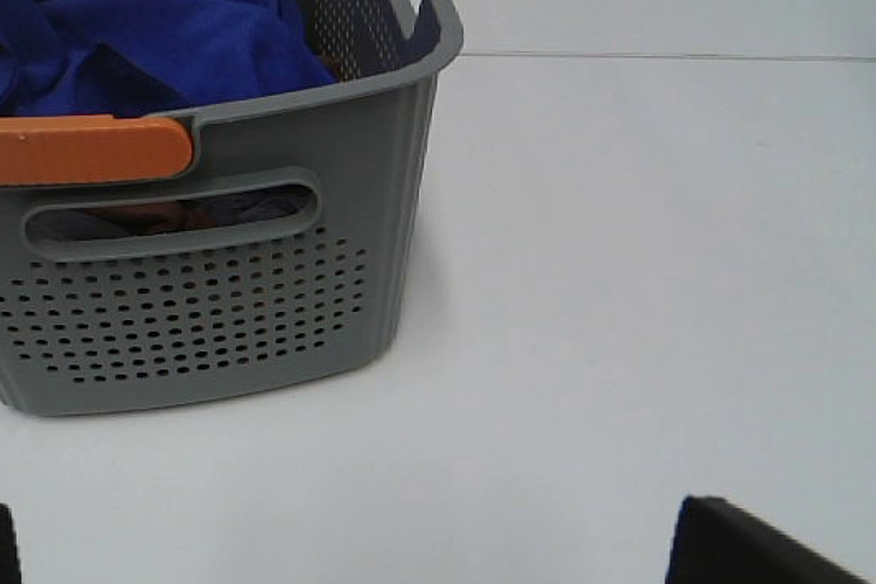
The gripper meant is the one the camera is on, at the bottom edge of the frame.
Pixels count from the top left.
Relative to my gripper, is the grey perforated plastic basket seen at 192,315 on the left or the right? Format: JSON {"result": "left"}
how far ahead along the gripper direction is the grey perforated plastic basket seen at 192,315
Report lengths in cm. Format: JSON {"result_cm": 26.6}
